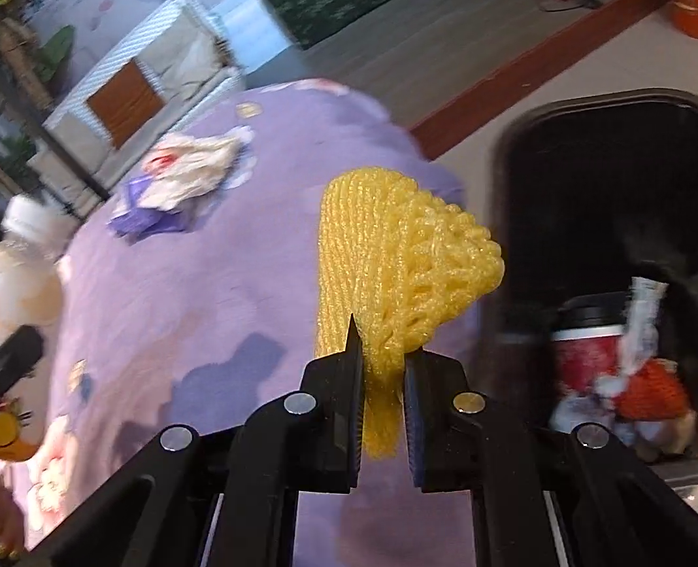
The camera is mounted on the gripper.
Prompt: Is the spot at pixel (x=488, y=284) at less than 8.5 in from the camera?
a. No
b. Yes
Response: b

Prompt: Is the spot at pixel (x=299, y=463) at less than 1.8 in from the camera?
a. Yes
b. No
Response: b

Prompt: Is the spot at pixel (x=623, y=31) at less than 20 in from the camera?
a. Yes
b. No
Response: b

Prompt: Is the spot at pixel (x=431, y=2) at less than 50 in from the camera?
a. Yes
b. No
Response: b

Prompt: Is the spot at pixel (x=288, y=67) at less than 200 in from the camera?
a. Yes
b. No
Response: a

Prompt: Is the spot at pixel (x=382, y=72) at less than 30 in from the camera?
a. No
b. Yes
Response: a

